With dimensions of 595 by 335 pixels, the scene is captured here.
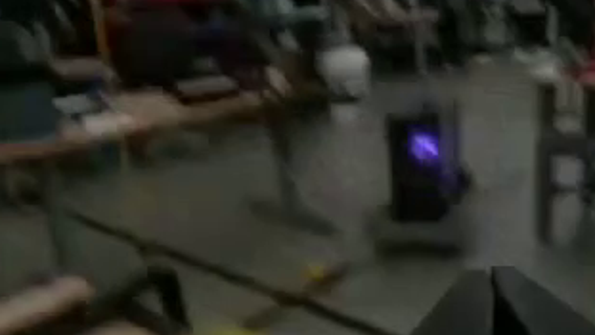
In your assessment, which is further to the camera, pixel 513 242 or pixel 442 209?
pixel 442 209

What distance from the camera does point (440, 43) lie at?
455.4 centimetres

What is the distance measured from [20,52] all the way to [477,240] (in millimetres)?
1979

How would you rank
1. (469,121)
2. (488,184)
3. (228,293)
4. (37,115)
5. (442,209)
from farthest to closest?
1. (469,121)
2. (488,184)
3. (442,209)
4. (228,293)
5. (37,115)

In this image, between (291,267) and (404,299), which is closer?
(404,299)

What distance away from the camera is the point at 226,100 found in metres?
2.896

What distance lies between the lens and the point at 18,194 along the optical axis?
4.192 meters

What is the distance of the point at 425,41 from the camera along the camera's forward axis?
452.2 cm

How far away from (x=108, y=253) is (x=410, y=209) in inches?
59.01

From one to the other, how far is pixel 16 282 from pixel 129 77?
104.1 cm

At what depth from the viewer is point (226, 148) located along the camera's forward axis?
15.843 feet

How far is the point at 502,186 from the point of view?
3.380m

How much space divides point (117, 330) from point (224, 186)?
124.81 inches

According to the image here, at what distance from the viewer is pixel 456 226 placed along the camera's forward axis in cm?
298.4

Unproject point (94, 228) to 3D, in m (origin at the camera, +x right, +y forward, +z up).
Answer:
(-1.070, 3.648, -0.338)

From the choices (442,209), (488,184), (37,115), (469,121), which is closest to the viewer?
(37,115)

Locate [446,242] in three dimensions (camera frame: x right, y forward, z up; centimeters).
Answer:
(70.2, 283.4, -35.1)

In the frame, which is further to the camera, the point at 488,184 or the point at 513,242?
the point at 488,184

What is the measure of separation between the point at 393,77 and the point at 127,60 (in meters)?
2.279

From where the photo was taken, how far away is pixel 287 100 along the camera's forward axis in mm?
3139

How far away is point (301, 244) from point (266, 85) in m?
0.782

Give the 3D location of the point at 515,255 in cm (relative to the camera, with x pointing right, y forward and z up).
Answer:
(95.2, 258.2, -38.6)

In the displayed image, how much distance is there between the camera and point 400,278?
257.7cm
